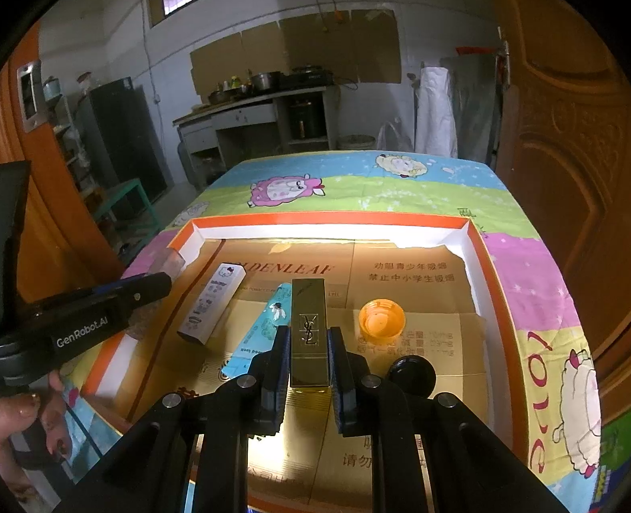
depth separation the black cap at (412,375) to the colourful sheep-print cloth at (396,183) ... 21.1cm
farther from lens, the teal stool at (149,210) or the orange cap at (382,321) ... the teal stool
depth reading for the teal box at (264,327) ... 15.9cm
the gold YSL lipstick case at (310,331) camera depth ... 11.5cm
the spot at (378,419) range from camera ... 5.8cm
